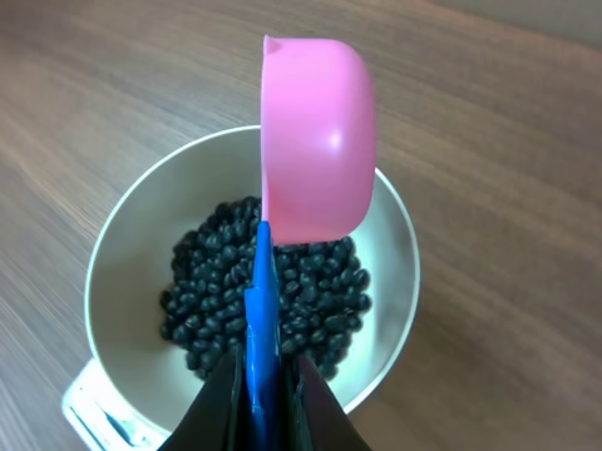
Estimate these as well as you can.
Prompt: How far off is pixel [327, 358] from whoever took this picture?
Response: Roughly 22.8 centimeters.

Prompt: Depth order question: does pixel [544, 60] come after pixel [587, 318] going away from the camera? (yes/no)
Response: Yes.

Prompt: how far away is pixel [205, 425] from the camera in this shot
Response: Roughly 6.1 centimeters.

